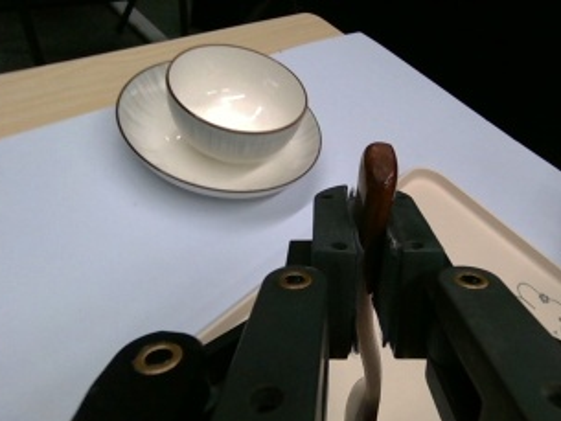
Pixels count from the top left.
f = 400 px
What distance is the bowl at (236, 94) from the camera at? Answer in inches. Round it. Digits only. 15
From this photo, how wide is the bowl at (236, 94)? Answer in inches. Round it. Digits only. 4
